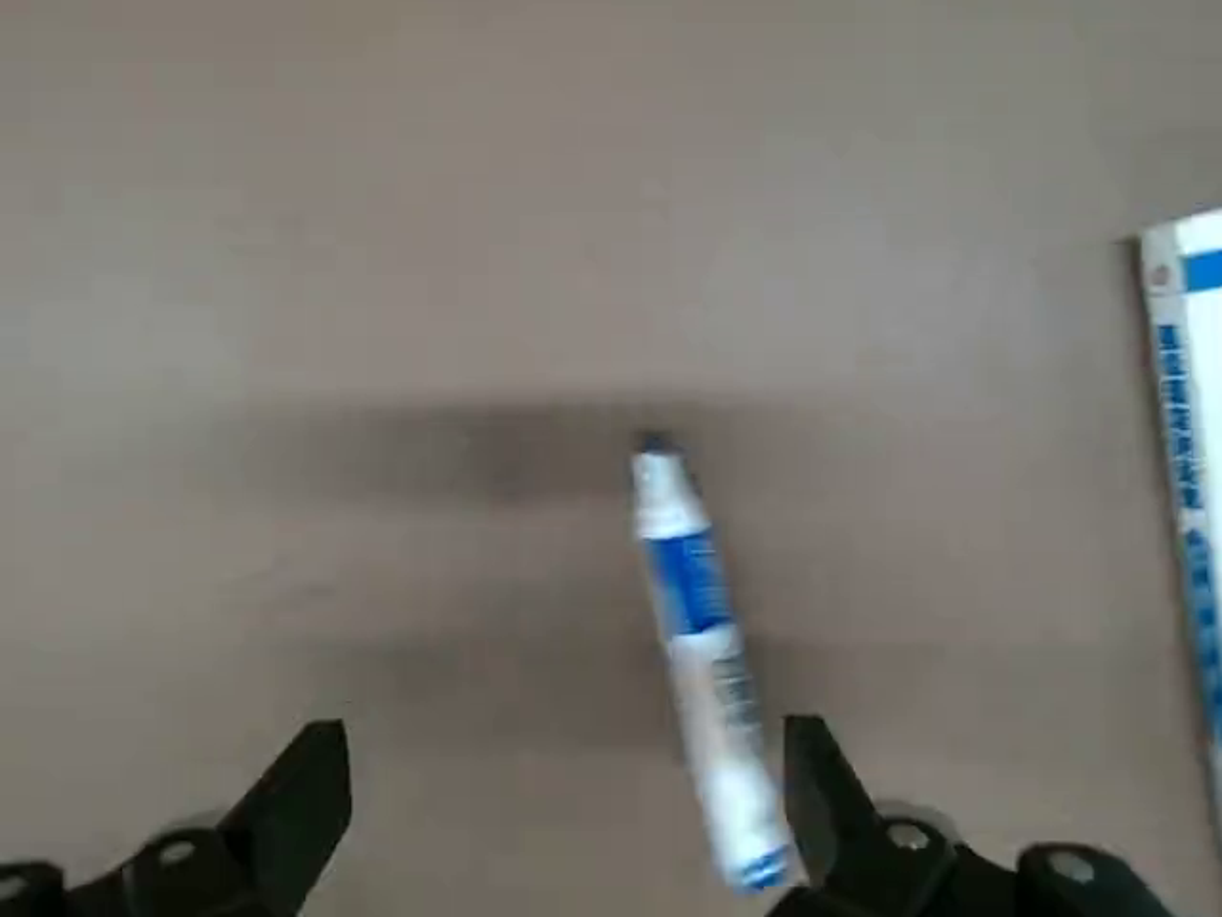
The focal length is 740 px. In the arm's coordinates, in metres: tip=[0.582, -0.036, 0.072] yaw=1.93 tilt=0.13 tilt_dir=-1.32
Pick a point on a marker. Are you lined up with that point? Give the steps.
Marker: pixel (705, 660)
Where the gripper would land: (613, 620)
Gap right in the image ~ 0.028 m
Gap up in the image ~ -0.009 m
Image right, in the arm's axes = (cos(yaw), sin(yaw)) = (cos(1.93), sin(1.93)) = (-0.352, 0.936)
Image up, in the arm's axes = (-sin(yaw), cos(yaw)) = (-0.936, -0.352)
Move = gap right * image right + gap up * image up = 0.028 * (-0.352, 0.936) + (-0.009) * (-0.936, -0.352) = (-0.001, 0.029) m
Target = tip + move = (0.582, -0.036) + (-0.001, 0.029) = (0.581, -0.007) m
Distance to move = sqrt((-0.001)**2 + 0.029**2) = 0.029 m
Lined up (within 0.02 m)? 0.029 >= 0.02, so no
